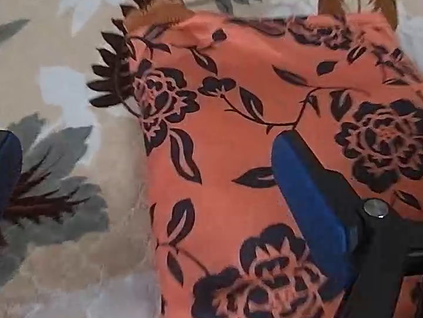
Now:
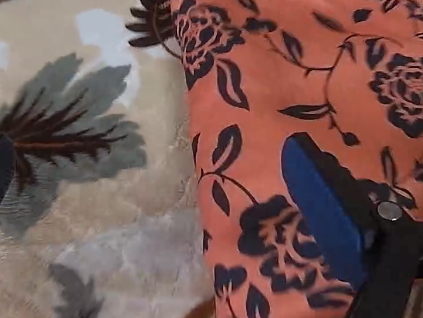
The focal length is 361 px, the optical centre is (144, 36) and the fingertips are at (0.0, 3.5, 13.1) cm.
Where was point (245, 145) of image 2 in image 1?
[198, 219]
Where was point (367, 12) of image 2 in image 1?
[332, 63]
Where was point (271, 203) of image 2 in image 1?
[223, 274]
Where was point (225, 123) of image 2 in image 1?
[178, 197]
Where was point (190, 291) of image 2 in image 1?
out of view
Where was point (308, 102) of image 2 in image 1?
[268, 163]
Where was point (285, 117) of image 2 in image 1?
[239, 186]
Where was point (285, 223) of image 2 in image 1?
[237, 293]
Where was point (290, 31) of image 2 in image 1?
[250, 88]
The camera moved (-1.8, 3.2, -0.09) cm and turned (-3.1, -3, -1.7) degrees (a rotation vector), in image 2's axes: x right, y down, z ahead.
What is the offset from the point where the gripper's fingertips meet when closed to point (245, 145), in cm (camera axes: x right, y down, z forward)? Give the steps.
Same point in image 1: (198, 219)
Lens distortion: too large to triangulate
Depth ≈ 18.2 cm
Right of the camera ≈ 5.4 cm
Down from the camera ≈ 5.8 cm
From the fingertips = (right, down, depth) - fingertips = (5.4, 5.8, 18.2) - (0.0, 3.5, 13.1) = (5.4, 2.3, 5.1) cm
Is that point where the fingertips would close? no
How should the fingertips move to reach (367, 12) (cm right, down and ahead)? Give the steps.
Same point in image 1: (332, 63)
Lens distortion: too large to triangulate
Depth ≈ 25.1 cm
Right of the camera ≈ 18.0 cm
Down from the camera ≈ -2.0 cm
From the fingertips = (right, down, depth) - fingertips = (18.0, -2.0, 25.1) - (0.0, 3.5, 13.1) = (18.0, -5.5, 12.0) cm
Is that point where the fingertips would close? no
